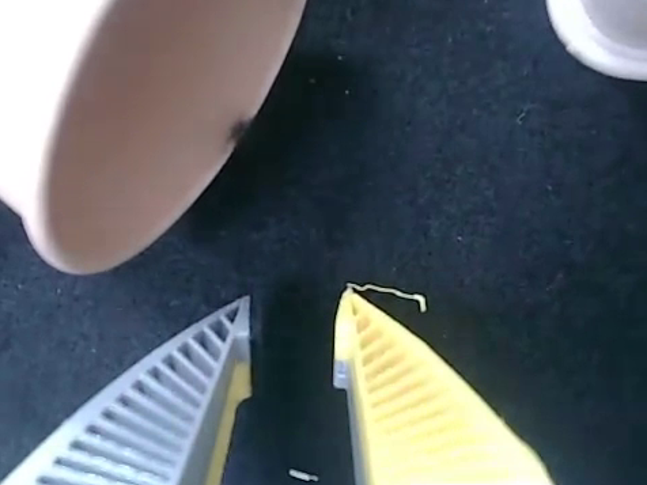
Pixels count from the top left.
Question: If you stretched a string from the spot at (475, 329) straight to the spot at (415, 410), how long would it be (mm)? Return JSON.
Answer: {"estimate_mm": 48}

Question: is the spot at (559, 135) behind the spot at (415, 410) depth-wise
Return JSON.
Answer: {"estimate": true}

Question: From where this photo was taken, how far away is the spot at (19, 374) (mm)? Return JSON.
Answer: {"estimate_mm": 139}

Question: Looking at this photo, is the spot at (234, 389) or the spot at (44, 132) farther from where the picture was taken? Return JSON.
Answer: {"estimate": "spot at (234, 389)"}

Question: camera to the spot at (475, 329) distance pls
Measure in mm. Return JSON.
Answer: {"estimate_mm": 138}

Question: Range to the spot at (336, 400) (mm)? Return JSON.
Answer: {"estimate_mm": 138}

